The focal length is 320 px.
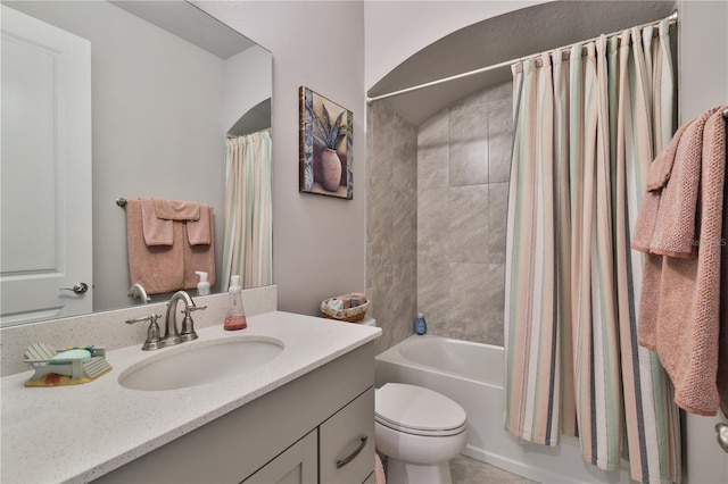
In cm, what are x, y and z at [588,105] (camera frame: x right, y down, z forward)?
(102, -62, 144)

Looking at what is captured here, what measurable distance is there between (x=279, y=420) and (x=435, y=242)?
2006 millimetres

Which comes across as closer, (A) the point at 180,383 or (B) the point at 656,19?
(A) the point at 180,383

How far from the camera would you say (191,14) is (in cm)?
106

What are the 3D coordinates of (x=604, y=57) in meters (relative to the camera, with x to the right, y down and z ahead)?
(1.06, -0.82, 1.40)

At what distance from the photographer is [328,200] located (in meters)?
1.67

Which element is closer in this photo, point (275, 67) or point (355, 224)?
point (275, 67)

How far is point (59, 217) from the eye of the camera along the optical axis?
2.55 feet

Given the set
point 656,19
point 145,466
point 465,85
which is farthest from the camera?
point 465,85

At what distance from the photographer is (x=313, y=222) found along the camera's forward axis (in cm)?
159

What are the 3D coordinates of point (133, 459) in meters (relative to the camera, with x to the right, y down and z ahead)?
(-0.32, 0.30, 0.44)

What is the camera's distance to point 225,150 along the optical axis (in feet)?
3.78

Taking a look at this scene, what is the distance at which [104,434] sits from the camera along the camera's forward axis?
18.6 inches

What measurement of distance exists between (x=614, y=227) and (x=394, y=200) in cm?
126

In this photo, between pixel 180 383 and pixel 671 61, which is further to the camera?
pixel 671 61

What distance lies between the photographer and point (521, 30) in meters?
1.64

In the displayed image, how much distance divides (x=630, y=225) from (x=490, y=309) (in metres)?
1.12

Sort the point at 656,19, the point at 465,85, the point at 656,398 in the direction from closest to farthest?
the point at 656,398 → the point at 656,19 → the point at 465,85

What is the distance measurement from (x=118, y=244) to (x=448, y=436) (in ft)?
4.42

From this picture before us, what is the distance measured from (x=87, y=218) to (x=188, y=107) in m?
0.46

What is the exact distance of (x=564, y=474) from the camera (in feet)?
5.04

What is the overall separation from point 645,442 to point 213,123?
80.5 inches

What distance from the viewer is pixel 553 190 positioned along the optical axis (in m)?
1.52
